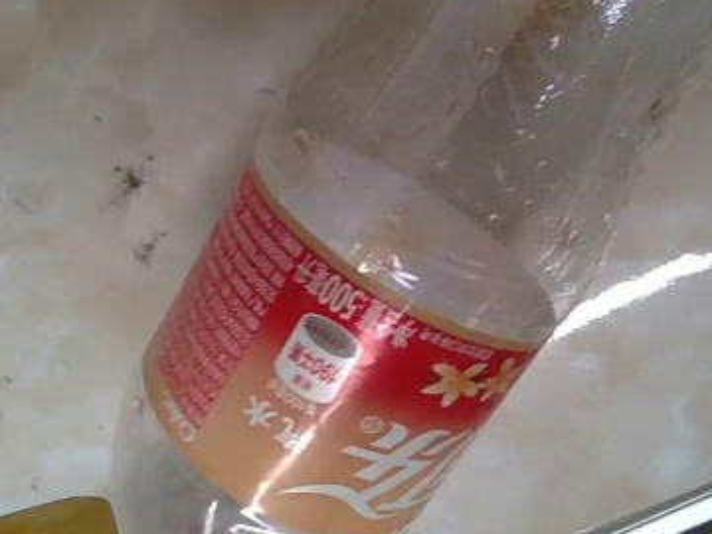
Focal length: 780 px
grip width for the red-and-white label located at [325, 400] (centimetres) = 5
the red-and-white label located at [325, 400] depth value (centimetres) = 12
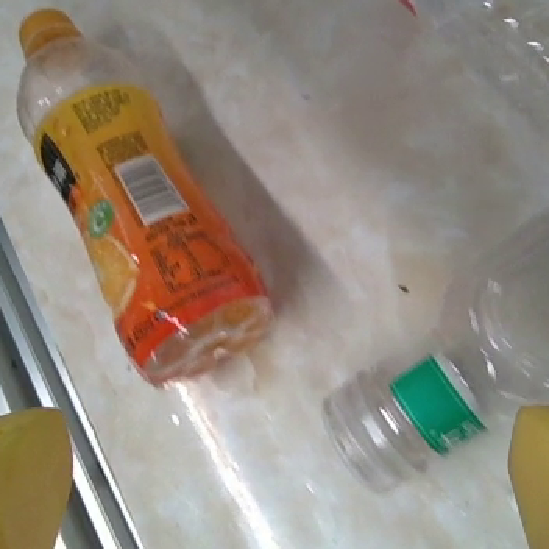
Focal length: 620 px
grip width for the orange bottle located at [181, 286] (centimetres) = 5
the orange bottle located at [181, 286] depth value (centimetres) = 23
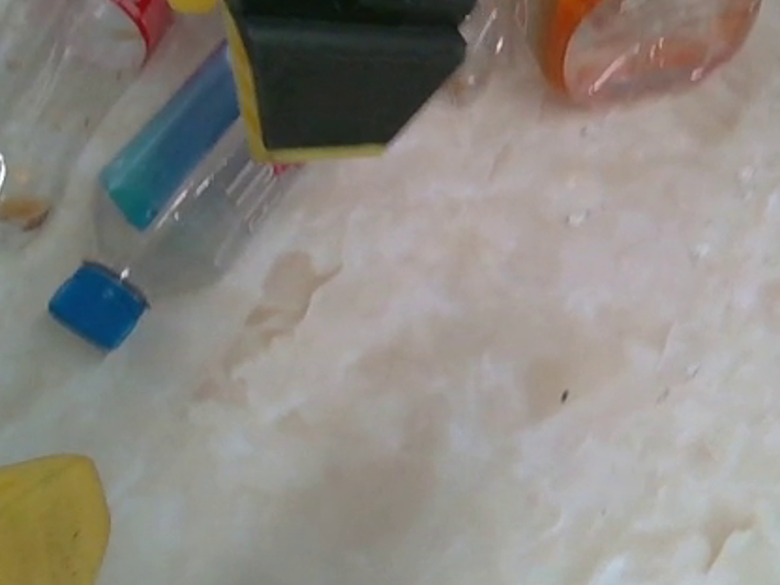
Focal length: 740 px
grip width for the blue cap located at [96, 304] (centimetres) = 3
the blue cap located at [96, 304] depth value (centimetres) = 27
